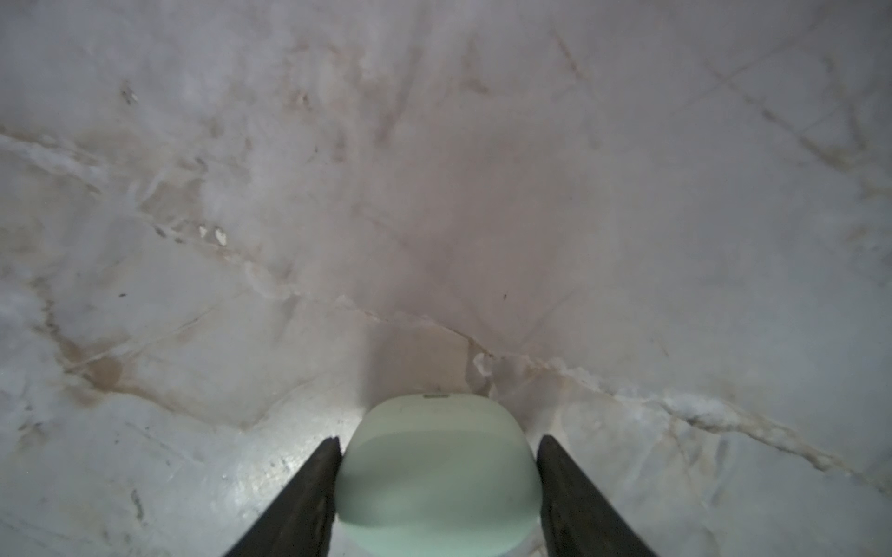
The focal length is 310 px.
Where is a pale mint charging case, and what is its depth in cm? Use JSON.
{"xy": [438, 488], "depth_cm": 7.4}
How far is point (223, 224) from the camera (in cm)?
10.0
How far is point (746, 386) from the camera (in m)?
0.108
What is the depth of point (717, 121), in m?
0.094
